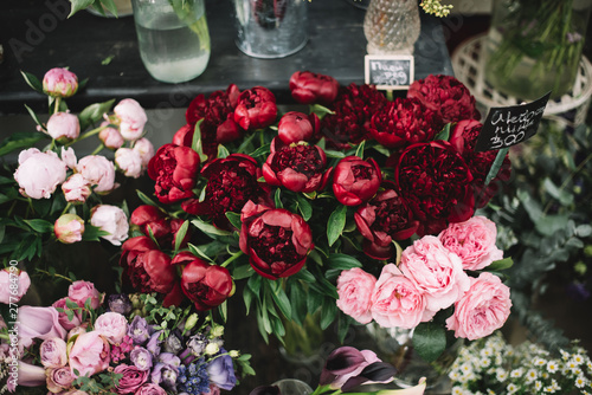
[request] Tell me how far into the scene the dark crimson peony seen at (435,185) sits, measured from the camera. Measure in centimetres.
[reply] 103.9 cm or so.
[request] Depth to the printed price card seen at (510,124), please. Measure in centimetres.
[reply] I'd estimate 103.2 cm.
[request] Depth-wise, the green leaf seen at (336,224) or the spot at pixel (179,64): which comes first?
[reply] The green leaf seen at (336,224) is closest.
